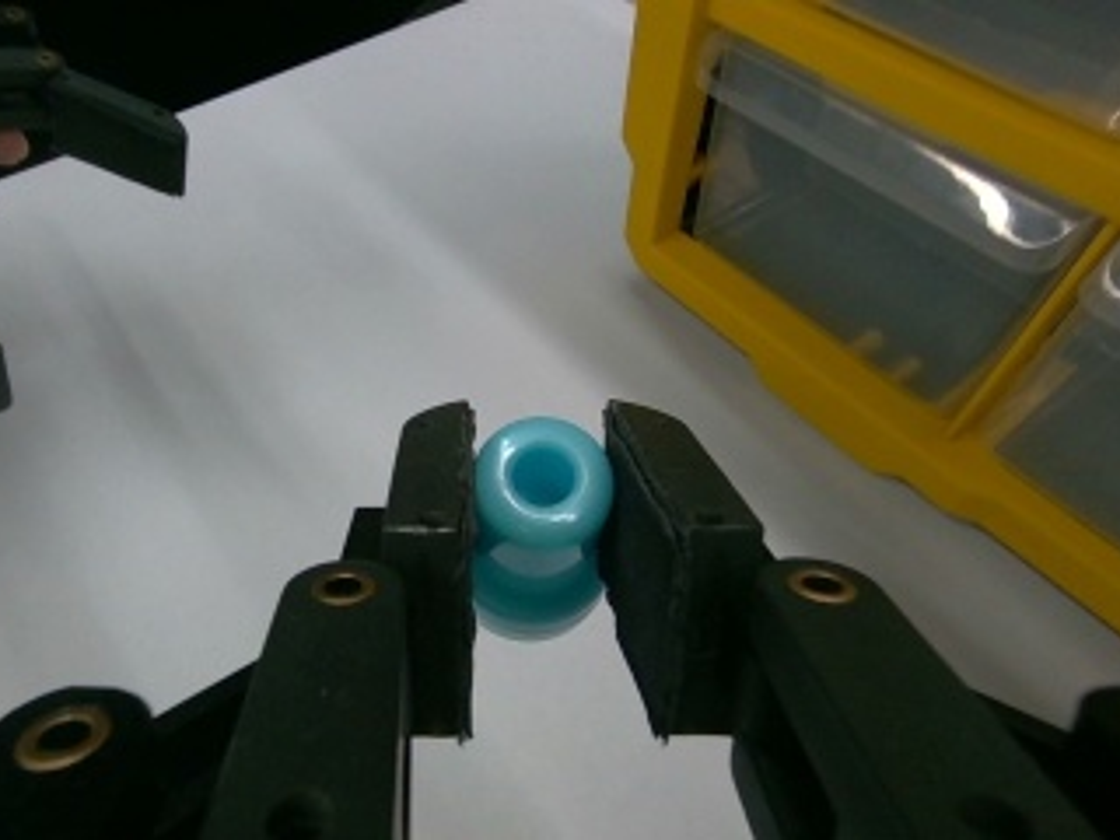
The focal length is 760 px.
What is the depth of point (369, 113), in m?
0.395
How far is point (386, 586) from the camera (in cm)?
7.0
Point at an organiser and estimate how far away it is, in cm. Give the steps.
Pixel: (904, 246)
Edges: (708, 155), (1024, 315)
Apparent size = sqrt((1024 - 708)**2 + (315 - 155)**2) = 354 px
Actual size ~ 10.9 cm
Distance = focal length * actual size / apparent size = 760 * 10.9 / 354 = 23.4 cm
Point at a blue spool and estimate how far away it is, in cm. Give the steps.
Pixel: (544, 484)
Edges: (538, 639), (546, 419)
Apparent size = sqrt((546 - 538)**2 + (639 - 419)**2) = 220 px
Actual size ~ 2.8 cm
Distance = focal length * actual size / apparent size = 760 * 2.8 / 220 = 9.7 cm
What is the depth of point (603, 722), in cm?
20.9
